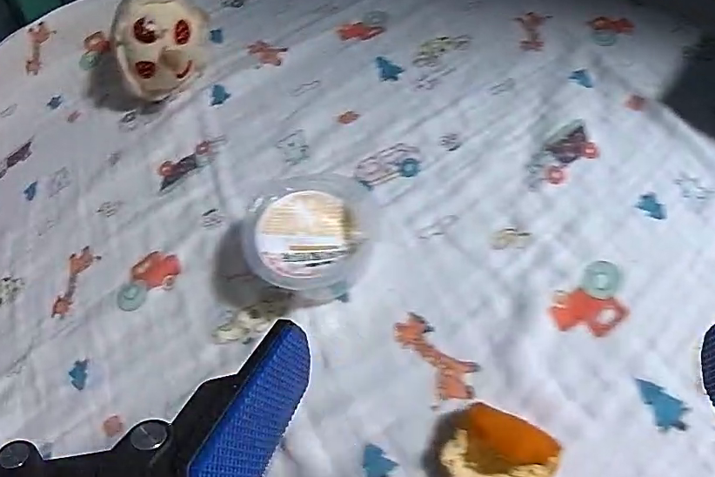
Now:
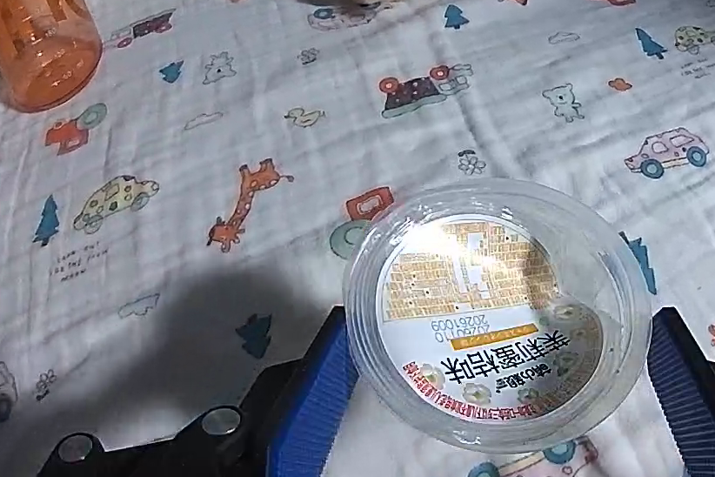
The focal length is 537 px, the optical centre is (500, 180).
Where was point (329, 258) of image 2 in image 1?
[117, 312]
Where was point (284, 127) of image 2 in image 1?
[97, 219]
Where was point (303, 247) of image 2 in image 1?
[104, 307]
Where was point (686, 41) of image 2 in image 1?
[427, 54]
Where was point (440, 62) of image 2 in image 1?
[203, 138]
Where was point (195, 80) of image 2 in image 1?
[45, 194]
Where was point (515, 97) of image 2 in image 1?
[255, 153]
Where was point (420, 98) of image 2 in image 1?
[185, 173]
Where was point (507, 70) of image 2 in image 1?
[253, 131]
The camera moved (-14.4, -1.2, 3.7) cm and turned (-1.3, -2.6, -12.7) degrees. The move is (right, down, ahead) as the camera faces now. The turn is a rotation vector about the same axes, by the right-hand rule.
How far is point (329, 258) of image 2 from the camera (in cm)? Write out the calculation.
Match in image 1: (117, 312)
Lens distortion: too large to triangulate
Depth ≈ 21.6 cm
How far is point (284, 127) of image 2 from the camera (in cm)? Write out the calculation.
Match in image 1: (97, 219)
Lens distortion: too large to triangulate
Depth ≈ 25.8 cm
